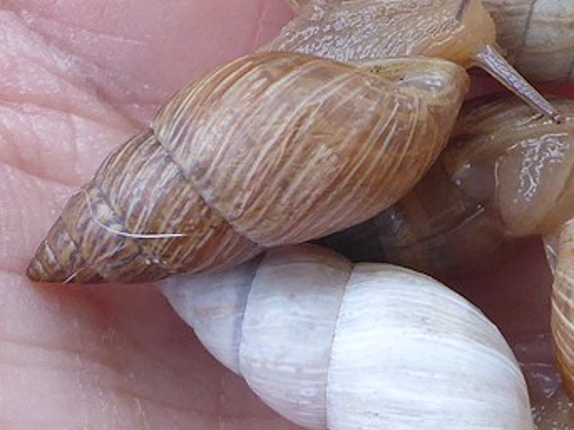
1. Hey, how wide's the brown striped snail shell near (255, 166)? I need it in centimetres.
1.0 centimeters
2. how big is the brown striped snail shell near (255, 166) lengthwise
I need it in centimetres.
2.6 centimeters
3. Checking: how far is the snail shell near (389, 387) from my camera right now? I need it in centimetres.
9.5 centimeters
